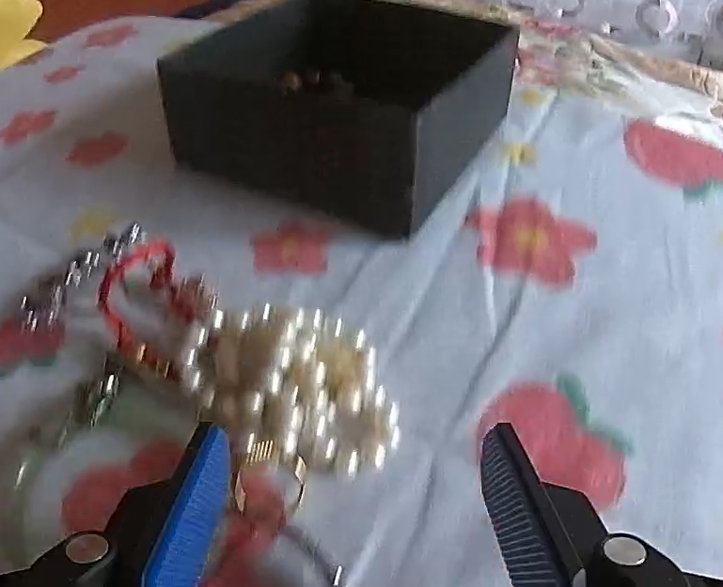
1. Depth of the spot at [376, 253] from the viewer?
22.7 centimetres
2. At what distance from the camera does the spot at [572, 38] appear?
116.4 centimetres
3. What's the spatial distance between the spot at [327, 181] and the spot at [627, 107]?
90.6 centimetres
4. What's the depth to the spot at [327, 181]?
22.7 centimetres
